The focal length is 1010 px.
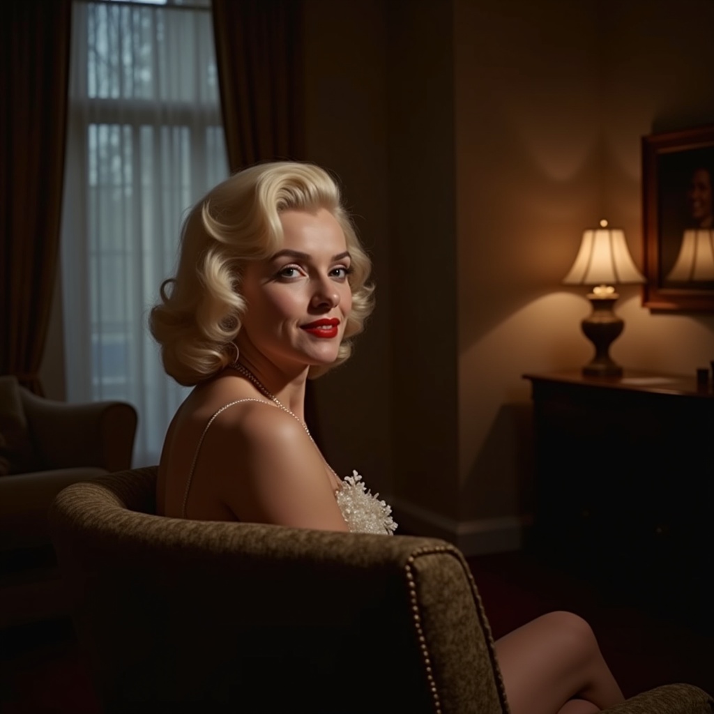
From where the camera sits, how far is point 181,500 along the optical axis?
155cm

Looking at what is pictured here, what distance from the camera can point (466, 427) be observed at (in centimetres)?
507

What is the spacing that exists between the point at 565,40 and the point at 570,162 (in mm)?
611

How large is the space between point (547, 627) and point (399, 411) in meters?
4.04

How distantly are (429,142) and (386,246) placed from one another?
2.48 feet

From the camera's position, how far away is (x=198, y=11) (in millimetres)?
5426

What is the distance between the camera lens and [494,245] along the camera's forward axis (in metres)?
5.03

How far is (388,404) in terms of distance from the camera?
5.87m

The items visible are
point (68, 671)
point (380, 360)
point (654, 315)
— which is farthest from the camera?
point (380, 360)

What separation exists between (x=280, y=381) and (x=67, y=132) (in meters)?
3.94

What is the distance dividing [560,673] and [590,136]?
4.03 m

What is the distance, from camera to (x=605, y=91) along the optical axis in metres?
5.19

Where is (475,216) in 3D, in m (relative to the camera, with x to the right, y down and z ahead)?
(0.58, -0.69, 4.99)

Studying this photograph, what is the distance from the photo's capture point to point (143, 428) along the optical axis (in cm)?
545

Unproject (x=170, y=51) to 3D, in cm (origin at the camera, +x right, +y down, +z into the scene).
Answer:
(-99, -163, 538)

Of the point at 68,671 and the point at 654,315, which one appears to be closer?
the point at 68,671

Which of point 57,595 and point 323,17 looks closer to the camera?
point 57,595

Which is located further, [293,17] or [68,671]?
[293,17]

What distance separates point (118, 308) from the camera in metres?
5.41

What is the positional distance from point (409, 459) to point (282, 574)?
4576 mm

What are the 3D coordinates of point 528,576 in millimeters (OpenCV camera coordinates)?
(789, 1014, 4652)

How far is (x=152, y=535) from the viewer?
1.22 metres

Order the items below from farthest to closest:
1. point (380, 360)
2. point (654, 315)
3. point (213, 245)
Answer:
point (380, 360), point (654, 315), point (213, 245)
